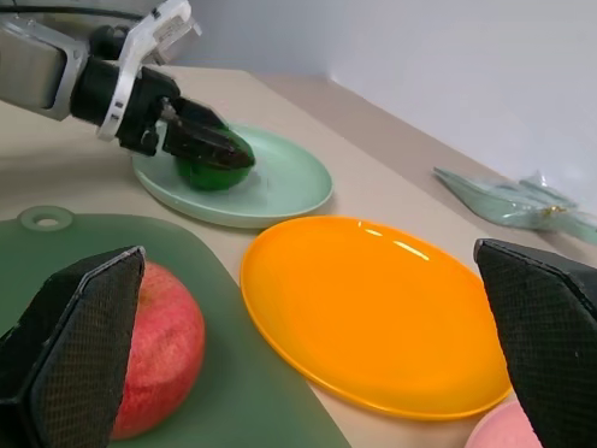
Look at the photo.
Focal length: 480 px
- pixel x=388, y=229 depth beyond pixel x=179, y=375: 22 centimetres
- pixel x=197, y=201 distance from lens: 40 centimetres
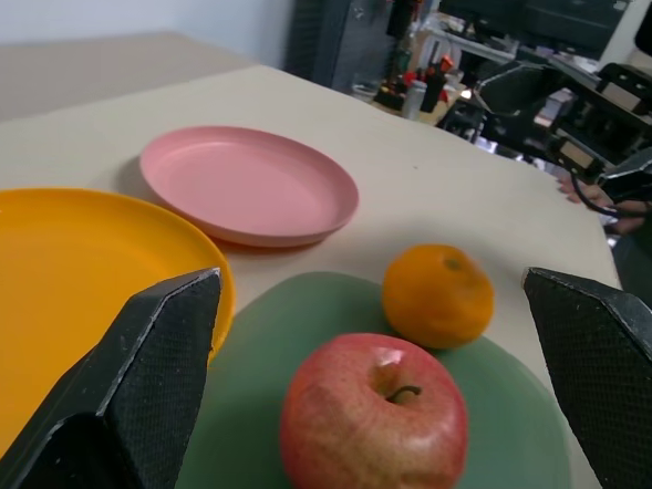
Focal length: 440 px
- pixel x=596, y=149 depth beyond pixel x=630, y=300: 17 centimetres
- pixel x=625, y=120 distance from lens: 23 centimetres
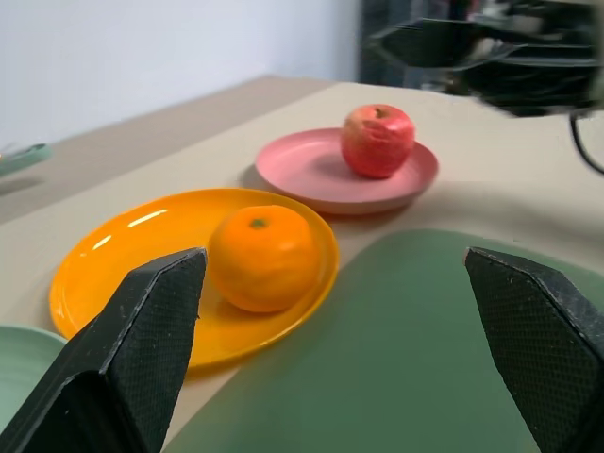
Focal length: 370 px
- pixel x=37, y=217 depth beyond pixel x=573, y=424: 29 centimetres
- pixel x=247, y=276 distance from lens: 22 centimetres
